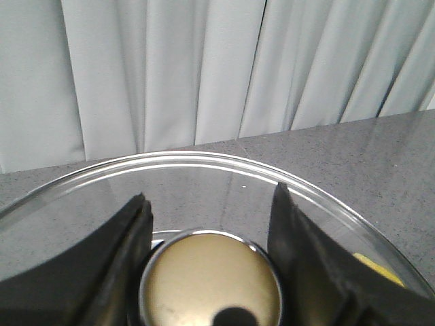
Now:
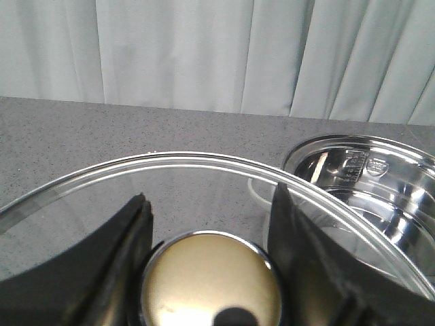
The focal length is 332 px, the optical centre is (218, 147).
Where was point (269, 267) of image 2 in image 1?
moved
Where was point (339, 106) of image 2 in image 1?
[153, 134]
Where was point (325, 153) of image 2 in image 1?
hidden
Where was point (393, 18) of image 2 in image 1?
[190, 13]
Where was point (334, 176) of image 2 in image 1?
hidden
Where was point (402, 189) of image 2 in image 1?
hidden
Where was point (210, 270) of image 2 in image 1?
moved
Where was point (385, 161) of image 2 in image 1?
hidden
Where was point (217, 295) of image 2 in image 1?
moved
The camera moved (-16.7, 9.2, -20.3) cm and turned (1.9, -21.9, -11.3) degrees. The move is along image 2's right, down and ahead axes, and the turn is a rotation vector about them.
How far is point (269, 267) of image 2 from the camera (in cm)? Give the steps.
In image 1: it moved, so can't triangulate
Depth ≈ 10.1 cm
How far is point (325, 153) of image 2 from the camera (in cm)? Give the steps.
In image 1: hidden, so can't triangulate
Depth ≈ 45.9 cm
